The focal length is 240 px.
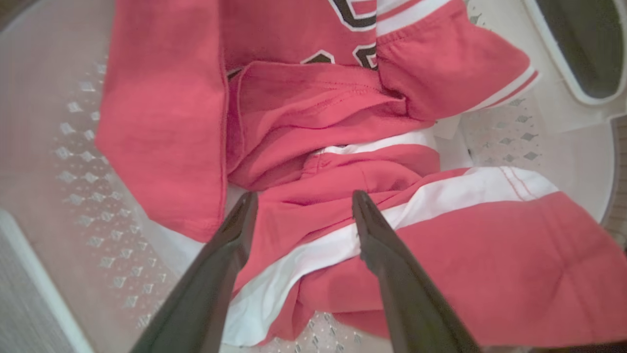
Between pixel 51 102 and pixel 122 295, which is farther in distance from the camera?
pixel 122 295

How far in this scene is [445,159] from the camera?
0.743 feet

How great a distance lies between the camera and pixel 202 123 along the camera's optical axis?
0.130 m

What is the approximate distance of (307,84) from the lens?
0.539 ft

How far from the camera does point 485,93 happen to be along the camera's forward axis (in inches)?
5.50

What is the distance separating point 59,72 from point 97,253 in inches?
3.76

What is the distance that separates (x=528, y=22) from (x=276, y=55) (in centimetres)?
15.6

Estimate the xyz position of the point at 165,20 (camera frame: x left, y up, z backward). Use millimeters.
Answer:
(68, 72, -104)

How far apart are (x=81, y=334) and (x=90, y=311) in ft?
0.035

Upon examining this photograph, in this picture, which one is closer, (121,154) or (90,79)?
(90,79)

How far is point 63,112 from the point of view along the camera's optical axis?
0.380 ft

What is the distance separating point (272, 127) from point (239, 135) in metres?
0.023

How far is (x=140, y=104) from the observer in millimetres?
127

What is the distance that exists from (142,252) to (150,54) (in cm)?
12.3

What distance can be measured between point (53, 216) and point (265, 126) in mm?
121

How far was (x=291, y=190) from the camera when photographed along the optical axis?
0.154 metres

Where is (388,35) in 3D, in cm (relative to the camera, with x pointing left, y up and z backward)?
(-4.5, 8.6, -14.1)

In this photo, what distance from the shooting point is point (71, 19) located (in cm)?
9.7

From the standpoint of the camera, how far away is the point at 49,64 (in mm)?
101

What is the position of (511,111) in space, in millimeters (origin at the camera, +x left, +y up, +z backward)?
(-141, 46, -164)

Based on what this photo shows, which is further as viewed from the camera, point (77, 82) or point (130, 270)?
point (130, 270)
